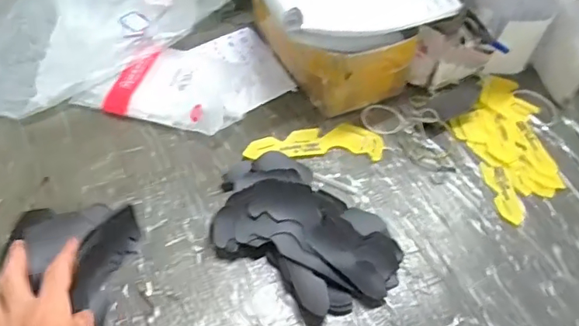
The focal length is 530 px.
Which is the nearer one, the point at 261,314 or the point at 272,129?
the point at 261,314

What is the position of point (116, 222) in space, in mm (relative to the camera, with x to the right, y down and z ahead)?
(-149, 51, 458)

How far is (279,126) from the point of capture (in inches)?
22.90

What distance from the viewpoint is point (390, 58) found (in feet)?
1.820

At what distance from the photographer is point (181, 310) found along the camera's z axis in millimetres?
448

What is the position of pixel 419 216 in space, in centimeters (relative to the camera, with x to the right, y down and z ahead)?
(12.8, 5.3, 53.0)

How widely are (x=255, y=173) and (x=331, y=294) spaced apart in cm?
13.8

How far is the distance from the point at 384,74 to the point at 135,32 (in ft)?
0.954

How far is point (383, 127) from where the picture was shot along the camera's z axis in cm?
59.7

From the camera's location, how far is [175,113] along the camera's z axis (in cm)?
56.5

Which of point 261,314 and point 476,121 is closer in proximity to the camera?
point 261,314

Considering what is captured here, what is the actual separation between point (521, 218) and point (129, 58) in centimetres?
44.9

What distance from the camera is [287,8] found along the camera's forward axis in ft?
1.648

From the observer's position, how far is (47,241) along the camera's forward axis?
1.443ft

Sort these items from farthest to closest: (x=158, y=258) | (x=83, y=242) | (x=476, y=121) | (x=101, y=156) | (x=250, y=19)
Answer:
(x=250, y=19) → (x=476, y=121) → (x=101, y=156) → (x=158, y=258) → (x=83, y=242)

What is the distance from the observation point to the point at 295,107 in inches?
23.75

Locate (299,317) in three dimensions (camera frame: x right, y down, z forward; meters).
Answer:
(0.009, 0.129, 0.453)

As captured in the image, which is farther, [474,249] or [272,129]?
[272,129]

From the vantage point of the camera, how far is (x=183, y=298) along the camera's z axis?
0.455 metres

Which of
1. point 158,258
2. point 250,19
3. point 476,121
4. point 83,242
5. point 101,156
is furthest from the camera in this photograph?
point 250,19

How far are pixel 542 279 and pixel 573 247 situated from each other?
53 mm

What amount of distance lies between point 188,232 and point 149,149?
0.106 metres

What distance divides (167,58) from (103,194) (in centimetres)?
17.5
